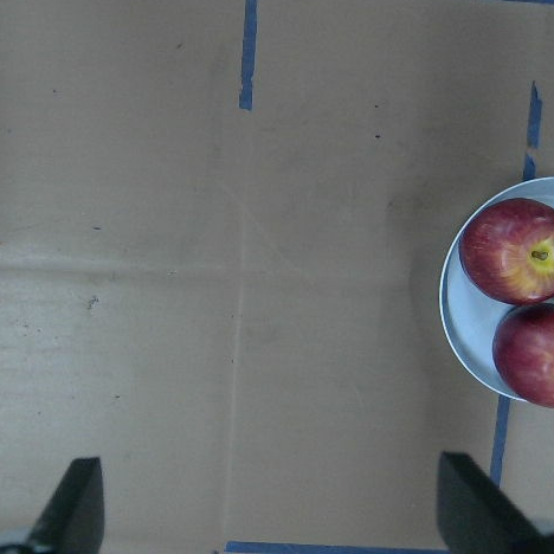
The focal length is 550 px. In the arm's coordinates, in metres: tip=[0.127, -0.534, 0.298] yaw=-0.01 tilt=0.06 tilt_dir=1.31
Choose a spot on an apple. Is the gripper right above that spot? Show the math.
Apple: at (520, 246)
Spot straight below the gripper: (237, 326)
Error right in the image ≈ 0.200 m
Error up in the image ≈ 0.063 m
Image right, in the arm's axes = (cos(yaw), sin(yaw)) = (cos(-0.01), sin(-0.01)) = (1.000, -0.010)
Image up, in the arm's axes = (-sin(yaw), cos(yaw)) = (0.010, 1.000)
Move = error right × image right + error up × image up = 0.200 × (1.000, -0.010) + 0.063 × (0.010, 1.000) = (0.201, 0.061) m
Target = tip + move = (0.127, -0.534) + (0.201, 0.061) = (0.328, -0.473) m
Length of the move = √(0.201² + 0.061²) = 0.210 m
Lined up (within 0.02 m)? 0.210 ≥ 0.02, so no
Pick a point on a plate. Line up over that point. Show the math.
Plate: at (472, 316)
Spot straight below the gripper: (237, 326)
Error right in the image ≈ 0.198 m
Error up in the image ≈ 0.005 m
Image right, in the arm's axes = (cos(yaw), sin(yaw)) = (cos(-0.01), sin(-0.01)) = (1.000, -0.010)
Image up, in the arm's axes = (-sin(yaw), cos(yaw)) = (0.010, 1.000)
Move = error right × image right + error up × image up = 0.198 × (1.000, -0.010) + 0.005 × (0.010, 1.000) = (0.198, 0.003) m
Target = tip + move = (0.127, -0.534) + (0.198, 0.003) = (0.325, -0.531) m
Length of the move = √(0.198² + 0.003²) = 0.198 m
Lined up before the move (within 0.02 m)? 0.198 ≥ 0.02, so no
